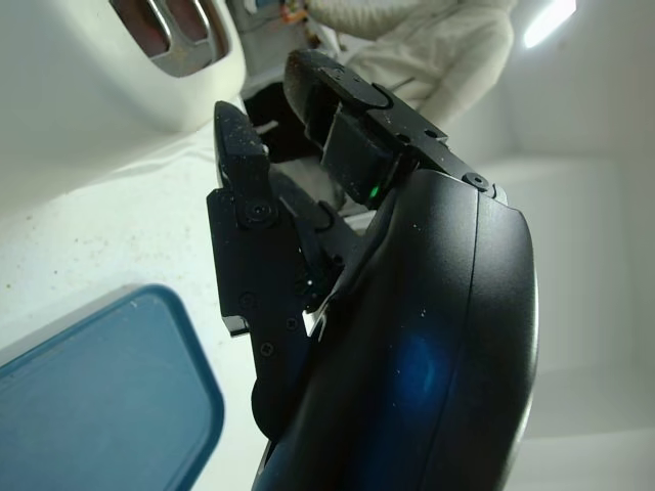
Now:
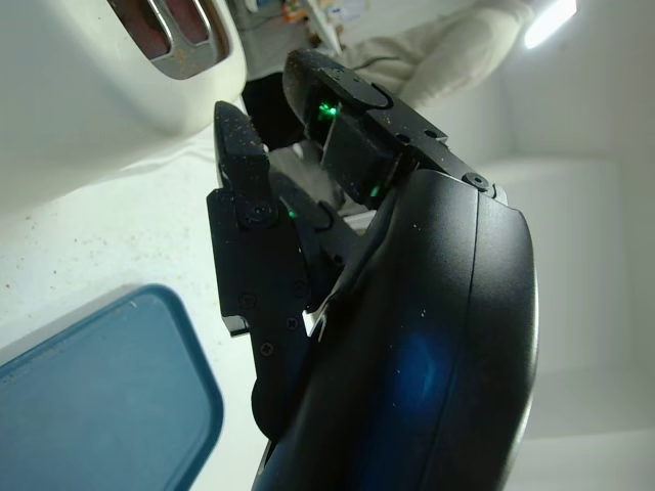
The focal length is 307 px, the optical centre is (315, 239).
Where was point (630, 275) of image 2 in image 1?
[632, 275]
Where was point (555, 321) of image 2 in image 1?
[556, 321]
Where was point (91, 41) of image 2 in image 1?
[90, 39]
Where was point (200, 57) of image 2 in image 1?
[199, 56]
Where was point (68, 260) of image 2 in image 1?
[68, 260]
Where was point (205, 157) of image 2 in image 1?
[205, 157]
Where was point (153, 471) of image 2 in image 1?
[153, 471]
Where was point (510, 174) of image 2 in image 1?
[510, 174]
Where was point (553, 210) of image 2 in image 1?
[553, 209]
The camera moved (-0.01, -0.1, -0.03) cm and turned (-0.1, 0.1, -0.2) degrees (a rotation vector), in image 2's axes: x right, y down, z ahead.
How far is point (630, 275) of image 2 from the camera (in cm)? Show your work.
Same point in image 1: (632, 275)
Lens distortion: too large to triangulate
Depth by eye ≈ 253.8 cm
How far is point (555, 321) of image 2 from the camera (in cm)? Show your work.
Same point in image 1: (556, 321)
Lens distortion: small
Without the rotation = (556, 321) rotated by (0.1, -0.1, 0.2) degrees = (555, 321)
Disparity in x = 555 - 555 = 0 px, too small to triangulate
Depth by eye ≈ 273.8 cm
